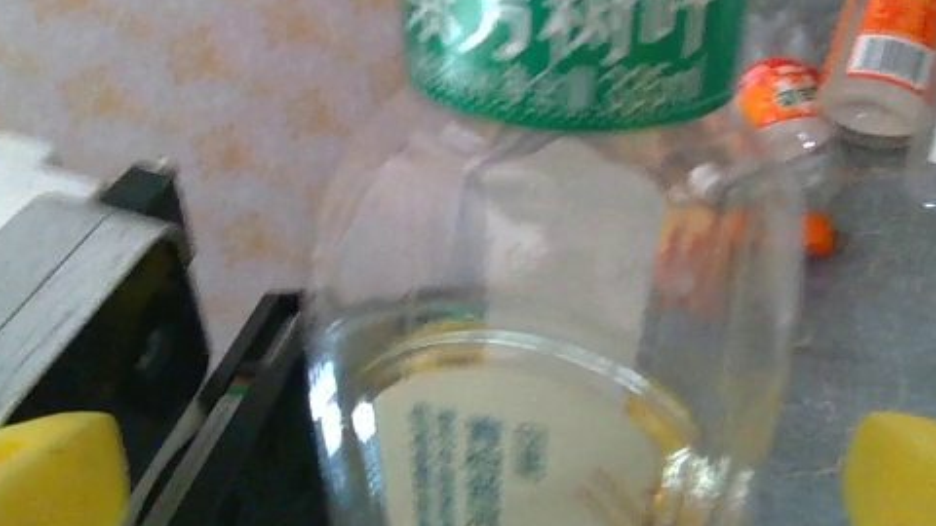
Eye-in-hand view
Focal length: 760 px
From the camera's view, which side of the gripper, left or right, is the same side the orange-labelled bottle located at (894,22) is on? Format: JSON -> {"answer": "right"}
If the gripper slid straight sideways into the orange-labelled bottle located at (894,22), which side of the orange-labelled bottle located at (894,22), as the camera sees it, would take the hit, left or right? Format: JSON -> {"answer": "left"}
